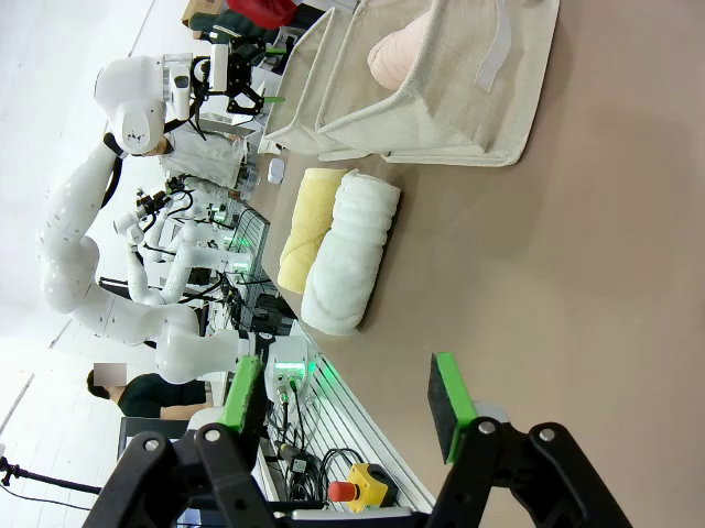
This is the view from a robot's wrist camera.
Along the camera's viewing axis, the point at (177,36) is 125.5 in out.
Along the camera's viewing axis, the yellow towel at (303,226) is 25.8 in out.
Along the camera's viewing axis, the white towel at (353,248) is 19.2 in out.
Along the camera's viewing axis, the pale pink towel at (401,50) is 16.5 in out.
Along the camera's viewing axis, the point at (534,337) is 11.3 in out.
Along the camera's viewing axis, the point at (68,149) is 121.1 in out.
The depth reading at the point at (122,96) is 21.6 in.
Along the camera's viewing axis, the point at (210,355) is 36.3 in out.
